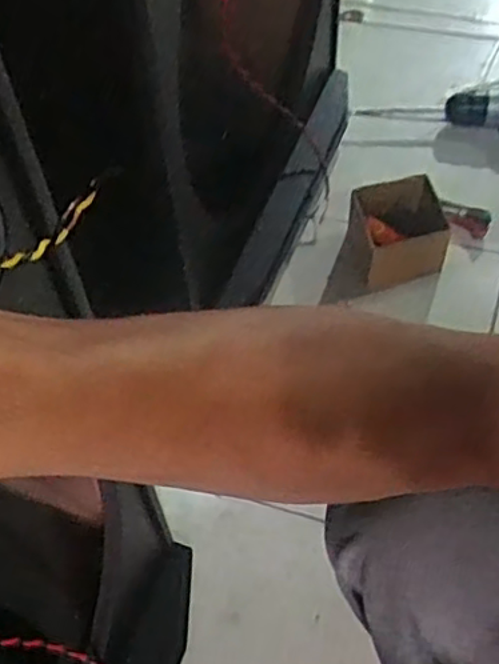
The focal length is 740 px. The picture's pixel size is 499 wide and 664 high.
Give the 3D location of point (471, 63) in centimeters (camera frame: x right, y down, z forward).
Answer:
(32.1, -38.5, 118.3)

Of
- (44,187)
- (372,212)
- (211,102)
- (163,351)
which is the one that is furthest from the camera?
(372,212)

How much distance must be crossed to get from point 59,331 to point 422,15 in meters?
1.278

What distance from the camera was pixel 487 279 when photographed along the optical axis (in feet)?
3.078

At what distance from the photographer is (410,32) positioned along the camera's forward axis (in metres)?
1.278

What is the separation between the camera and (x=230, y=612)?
69.5cm

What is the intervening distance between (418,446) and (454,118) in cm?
90.5

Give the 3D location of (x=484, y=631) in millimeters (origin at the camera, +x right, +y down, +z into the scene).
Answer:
(113, 144, 349)

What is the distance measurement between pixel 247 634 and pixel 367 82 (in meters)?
0.800

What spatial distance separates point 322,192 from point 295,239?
7.4cm

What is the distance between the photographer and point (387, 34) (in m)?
1.275

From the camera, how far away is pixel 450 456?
0.298 metres

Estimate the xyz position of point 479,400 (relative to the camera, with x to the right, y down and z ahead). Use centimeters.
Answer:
(9.0, 2.8, 29.8)

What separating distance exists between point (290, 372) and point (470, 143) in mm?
920

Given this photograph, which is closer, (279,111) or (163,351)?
(163,351)

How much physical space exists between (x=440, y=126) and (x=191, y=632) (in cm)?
77.2

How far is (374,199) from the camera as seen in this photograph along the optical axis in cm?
94.1

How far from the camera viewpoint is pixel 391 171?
42.69 inches

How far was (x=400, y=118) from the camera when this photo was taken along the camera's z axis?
1.105 metres

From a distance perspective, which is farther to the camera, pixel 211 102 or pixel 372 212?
pixel 372 212

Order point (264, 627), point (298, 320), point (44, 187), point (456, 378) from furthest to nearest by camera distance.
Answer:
point (264, 627) > point (44, 187) > point (456, 378) > point (298, 320)

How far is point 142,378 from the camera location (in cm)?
20.0

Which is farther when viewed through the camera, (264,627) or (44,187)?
(264,627)
